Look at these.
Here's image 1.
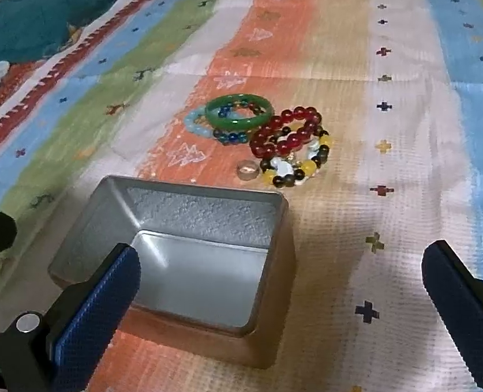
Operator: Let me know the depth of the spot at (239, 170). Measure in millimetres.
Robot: 329 millimetres
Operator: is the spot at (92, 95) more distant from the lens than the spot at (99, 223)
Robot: Yes
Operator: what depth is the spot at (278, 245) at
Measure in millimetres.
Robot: 197 millimetres
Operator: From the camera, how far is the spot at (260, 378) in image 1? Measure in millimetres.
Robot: 202 millimetres
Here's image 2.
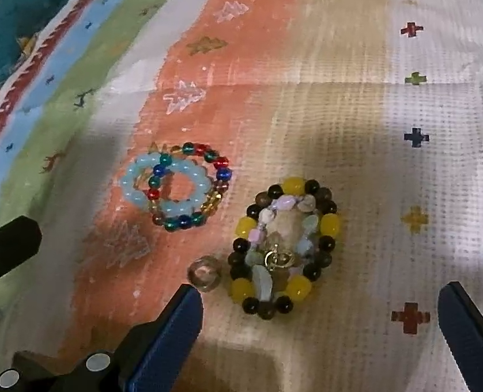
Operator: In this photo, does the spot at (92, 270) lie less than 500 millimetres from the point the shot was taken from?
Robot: Yes
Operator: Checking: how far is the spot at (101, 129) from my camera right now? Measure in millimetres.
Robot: 322 millimetres
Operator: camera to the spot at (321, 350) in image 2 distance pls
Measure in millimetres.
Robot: 168 millimetres
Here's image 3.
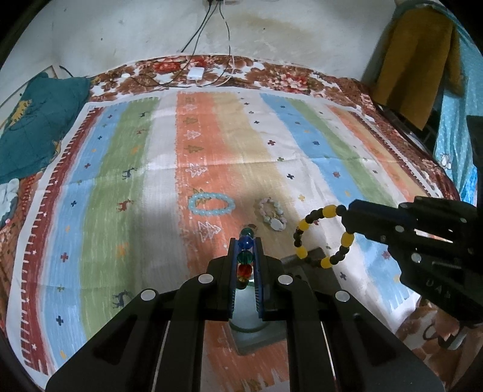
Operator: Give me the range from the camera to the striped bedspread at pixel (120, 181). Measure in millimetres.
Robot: 307 millimetres
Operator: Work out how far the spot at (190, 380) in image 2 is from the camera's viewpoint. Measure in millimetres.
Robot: 185 millimetres
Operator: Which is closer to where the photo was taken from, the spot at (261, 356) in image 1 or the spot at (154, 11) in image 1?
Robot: The spot at (261, 356) in image 1
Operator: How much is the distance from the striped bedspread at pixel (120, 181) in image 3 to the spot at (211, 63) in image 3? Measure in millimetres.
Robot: 782 millimetres
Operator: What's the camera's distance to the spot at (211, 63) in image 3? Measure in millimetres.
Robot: 740 millimetres
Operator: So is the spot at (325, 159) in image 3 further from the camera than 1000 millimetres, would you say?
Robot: No
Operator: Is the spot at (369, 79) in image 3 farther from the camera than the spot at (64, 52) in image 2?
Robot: Yes
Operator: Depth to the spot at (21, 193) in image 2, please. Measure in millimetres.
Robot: 329 millimetres
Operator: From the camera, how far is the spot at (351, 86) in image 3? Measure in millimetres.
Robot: 884 millimetres
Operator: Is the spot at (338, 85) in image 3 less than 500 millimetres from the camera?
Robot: No
